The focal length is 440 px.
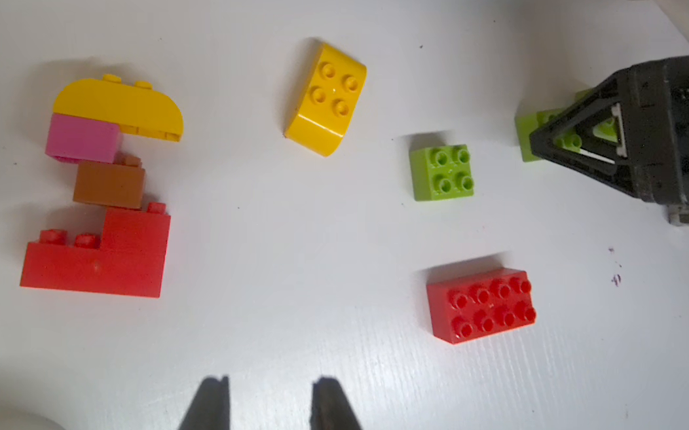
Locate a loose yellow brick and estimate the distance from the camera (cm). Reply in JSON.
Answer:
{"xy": [325, 99], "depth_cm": 25.5}

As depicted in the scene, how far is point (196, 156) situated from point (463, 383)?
217 mm

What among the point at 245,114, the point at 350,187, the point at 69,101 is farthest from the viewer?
the point at 350,187

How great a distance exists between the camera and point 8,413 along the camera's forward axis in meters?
0.21

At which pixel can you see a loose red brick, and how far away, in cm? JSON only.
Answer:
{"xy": [482, 305], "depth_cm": 29.8}

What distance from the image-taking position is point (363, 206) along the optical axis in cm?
28.7

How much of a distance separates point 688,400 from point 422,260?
242mm

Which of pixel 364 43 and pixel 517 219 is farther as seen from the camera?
pixel 517 219

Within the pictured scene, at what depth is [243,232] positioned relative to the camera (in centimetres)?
25.5

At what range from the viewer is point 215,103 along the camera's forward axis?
24.8 centimetres

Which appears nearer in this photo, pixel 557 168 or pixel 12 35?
pixel 12 35

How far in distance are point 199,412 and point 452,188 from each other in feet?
0.75

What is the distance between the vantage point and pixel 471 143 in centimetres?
32.0

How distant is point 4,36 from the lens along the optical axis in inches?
7.92

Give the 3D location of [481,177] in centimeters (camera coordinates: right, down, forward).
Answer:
(9.2, -2.6, 32.3)

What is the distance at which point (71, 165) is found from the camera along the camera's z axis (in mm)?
217

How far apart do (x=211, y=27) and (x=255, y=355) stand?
0.18 m

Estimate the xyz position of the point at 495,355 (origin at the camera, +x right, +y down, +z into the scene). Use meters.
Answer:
(0.096, 0.084, 0.325)

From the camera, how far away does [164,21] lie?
23.5cm
